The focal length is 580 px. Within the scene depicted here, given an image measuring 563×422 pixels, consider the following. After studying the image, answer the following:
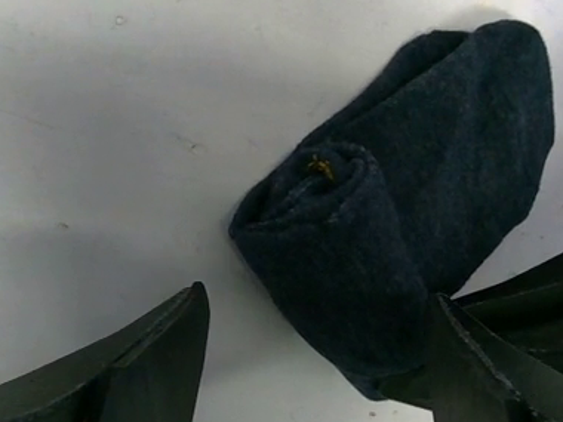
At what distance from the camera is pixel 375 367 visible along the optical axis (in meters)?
0.166

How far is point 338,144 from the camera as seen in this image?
0.160 m

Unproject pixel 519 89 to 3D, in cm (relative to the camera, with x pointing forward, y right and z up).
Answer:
(18.5, 7.8, 4.0)

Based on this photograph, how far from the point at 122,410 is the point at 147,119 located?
73 mm

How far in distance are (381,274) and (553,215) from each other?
112mm

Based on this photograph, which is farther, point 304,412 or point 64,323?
point 304,412

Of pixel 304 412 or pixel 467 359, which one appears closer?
pixel 467 359

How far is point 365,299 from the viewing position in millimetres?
157

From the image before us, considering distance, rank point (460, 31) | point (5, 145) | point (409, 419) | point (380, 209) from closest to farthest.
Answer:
point (5, 145), point (380, 209), point (460, 31), point (409, 419)

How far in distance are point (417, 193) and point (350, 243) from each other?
0.119ft

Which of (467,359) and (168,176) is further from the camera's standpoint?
(168,176)

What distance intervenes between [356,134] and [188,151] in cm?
4.8

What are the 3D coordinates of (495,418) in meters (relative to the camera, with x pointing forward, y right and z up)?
(0.079, 0.031, -0.030)

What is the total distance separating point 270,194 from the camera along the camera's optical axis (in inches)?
6.26

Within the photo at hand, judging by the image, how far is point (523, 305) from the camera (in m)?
0.158

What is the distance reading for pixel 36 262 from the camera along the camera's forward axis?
0.140 m

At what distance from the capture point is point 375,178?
0.157 m

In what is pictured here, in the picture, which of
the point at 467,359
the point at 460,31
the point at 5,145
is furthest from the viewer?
the point at 460,31

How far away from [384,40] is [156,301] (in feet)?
0.319

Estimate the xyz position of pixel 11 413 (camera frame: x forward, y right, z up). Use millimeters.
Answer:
(72, -33, -25)

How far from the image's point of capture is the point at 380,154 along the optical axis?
16.8 centimetres

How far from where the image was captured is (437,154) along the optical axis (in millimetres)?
174

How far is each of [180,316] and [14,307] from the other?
4.3 cm
